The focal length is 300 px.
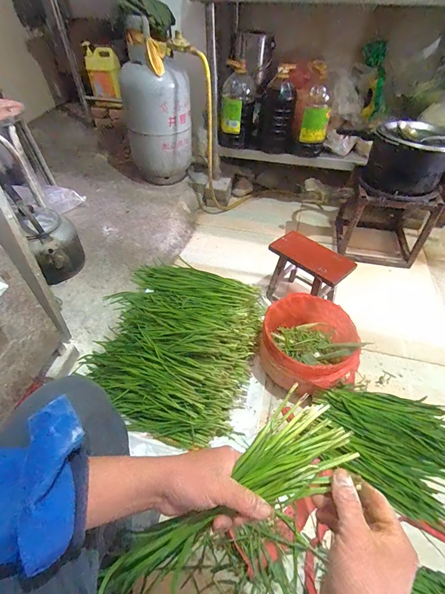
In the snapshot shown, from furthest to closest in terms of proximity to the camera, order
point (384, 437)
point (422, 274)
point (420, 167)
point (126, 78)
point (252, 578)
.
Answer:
point (126, 78), point (422, 274), point (420, 167), point (384, 437), point (252, 578)

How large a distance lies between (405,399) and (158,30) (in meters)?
1.712

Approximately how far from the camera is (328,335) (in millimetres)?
1026

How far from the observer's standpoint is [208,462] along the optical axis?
361 millimetres

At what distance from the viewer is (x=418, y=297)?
4.059 feet

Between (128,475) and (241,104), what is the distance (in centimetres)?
155.9

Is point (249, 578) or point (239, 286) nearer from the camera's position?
point (249, 578)

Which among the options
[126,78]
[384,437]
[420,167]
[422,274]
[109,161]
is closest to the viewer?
[384,437]

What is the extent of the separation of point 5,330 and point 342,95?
173.2cm

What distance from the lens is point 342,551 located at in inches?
10.85

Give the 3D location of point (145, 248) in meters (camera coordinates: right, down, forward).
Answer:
(-0.355, -0.223, 1.394)

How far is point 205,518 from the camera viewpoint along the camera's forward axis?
0.354 meters

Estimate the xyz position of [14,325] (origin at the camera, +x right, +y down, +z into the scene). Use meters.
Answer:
(-0.506, 0.070, 0.738)

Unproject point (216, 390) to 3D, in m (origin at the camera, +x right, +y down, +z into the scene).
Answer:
(-0.017, 0.268, 0.872)

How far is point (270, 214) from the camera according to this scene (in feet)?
5.477

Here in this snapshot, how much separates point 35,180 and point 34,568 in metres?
1.353

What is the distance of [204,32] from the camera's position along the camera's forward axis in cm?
133.3

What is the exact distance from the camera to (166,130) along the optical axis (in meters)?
1.448

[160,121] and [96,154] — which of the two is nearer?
[160,121]

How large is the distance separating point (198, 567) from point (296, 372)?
0.502 metres

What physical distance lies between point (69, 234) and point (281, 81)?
110.6 centimetres

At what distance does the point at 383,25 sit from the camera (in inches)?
57.02

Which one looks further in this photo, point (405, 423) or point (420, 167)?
point (420, 167)
